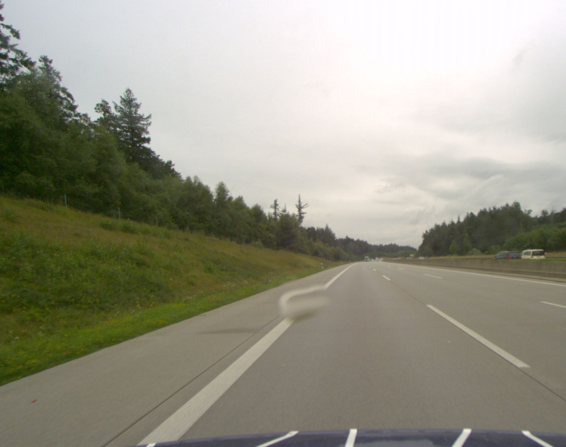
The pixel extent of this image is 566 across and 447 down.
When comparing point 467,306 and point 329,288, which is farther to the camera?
point 329,288

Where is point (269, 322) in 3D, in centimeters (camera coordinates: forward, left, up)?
(907, 29, -267)

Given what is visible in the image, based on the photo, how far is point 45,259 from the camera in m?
15.3

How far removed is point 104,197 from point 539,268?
41243mm

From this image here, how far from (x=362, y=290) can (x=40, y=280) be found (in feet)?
40.3

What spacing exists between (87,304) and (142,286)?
4316mm

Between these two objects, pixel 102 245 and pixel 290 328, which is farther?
pixel 102 245

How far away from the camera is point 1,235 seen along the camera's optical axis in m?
17.9

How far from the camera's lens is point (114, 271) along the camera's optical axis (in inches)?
665

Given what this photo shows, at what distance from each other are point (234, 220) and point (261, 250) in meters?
11.8

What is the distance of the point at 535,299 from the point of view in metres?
9.78

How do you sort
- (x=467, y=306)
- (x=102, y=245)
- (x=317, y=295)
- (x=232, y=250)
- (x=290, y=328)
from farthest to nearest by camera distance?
(x=232, y=250) → (x=102, y=245) → (x=317, y=295) → (x=467, y=306) → (x=290, y=328)

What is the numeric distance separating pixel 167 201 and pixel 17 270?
3705 cm

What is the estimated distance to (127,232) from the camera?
29645 millimetres

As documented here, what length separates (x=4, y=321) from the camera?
10696mm

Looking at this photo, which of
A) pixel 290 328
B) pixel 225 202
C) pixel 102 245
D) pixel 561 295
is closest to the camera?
pixel 290 328

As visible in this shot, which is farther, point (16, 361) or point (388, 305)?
point (388, 305)

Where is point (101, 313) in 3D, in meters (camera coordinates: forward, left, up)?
(12.79, 5.94, -3.14)

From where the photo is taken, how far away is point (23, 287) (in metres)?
12.7

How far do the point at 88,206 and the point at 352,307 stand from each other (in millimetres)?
35152

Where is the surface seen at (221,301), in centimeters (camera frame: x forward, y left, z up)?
(1289, 209, -290)

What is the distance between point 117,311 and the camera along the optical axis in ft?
42.8

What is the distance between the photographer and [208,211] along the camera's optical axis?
2440 inches
